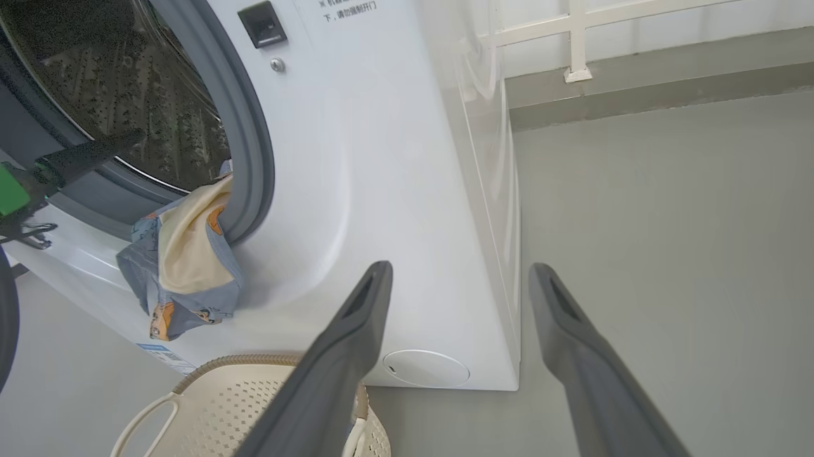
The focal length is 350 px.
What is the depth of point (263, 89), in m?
0.222
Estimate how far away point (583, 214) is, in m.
0.663
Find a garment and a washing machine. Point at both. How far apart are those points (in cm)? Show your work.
Garment: at (179, 267), depth ≈ 31.1 cm
Washing machine: at (301, 73), depth ≈ 20.9 cm
Difference in the image plane ≈ 20.6 cm
Depth difference = 31.1 − 20.9 = 10.2 cm
Straight-line distance = √(difference in the image plane² + depth difference²) = √(20.6² + 10.2²) = 23.0 cm
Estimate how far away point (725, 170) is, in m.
0.652
